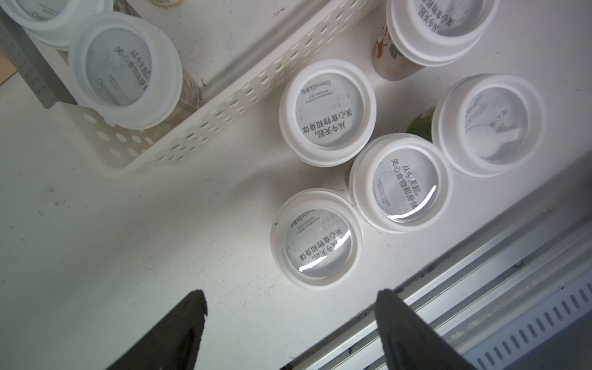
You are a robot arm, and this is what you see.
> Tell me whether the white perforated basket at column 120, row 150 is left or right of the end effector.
Left.
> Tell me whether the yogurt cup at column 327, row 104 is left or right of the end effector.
Right.
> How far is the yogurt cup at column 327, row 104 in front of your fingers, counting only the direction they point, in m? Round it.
The yogurt cup at column 327, row 104 is 0.10 meters ahead.
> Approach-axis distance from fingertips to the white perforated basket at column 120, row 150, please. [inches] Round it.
3 inches ahead.
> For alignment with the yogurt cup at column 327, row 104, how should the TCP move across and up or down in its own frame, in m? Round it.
The gripper should go 0.03 meters to the right and 0.07 meters up.
